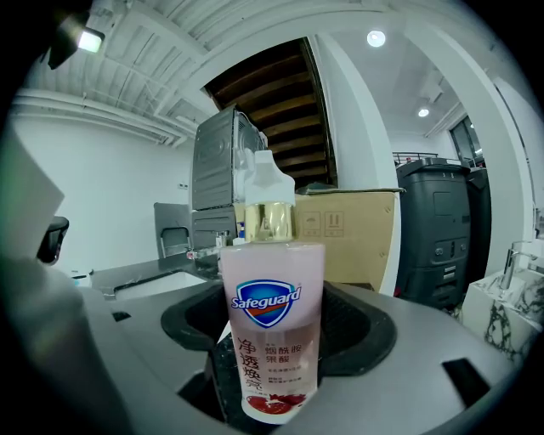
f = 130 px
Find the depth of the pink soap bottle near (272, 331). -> 6.0 cm
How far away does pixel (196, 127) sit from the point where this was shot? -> 163.9 cm
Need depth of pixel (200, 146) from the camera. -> 92.6 cm
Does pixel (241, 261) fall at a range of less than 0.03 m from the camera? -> No
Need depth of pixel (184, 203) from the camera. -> 220.5 cm
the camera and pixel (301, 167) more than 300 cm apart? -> No
